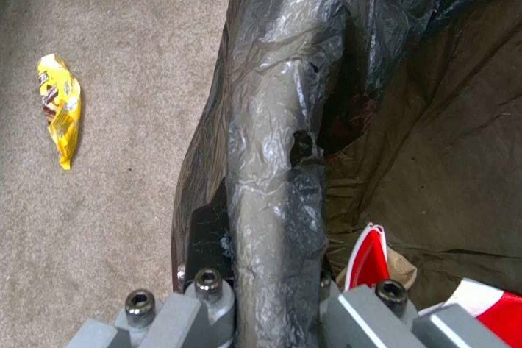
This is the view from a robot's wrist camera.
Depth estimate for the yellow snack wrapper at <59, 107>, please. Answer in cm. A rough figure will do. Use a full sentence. From the look of it, the yellow snack wrapper at <59, 107> is 64 centimetres from the camera.
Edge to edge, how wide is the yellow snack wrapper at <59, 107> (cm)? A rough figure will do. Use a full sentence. The physical width of the yellow snack wrapper at <59, 107> comes out to 7 centimetres.
